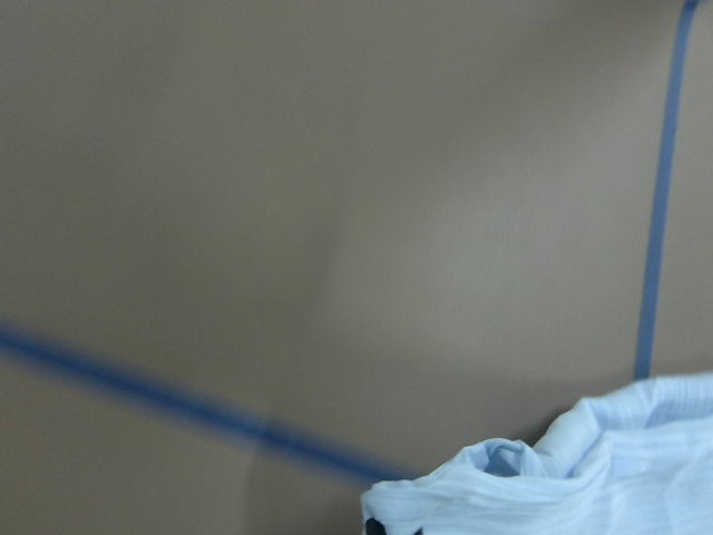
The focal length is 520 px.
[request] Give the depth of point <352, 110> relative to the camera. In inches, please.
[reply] approximately 10.0 in
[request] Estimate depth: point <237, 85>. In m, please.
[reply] approximately 0.242 m
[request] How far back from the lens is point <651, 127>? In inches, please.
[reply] approximately 11.6 in
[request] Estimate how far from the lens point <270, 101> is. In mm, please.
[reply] approximately 244 mm
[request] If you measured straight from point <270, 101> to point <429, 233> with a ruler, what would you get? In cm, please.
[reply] approximately 9.8 cm
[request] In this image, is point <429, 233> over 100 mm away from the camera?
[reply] yes
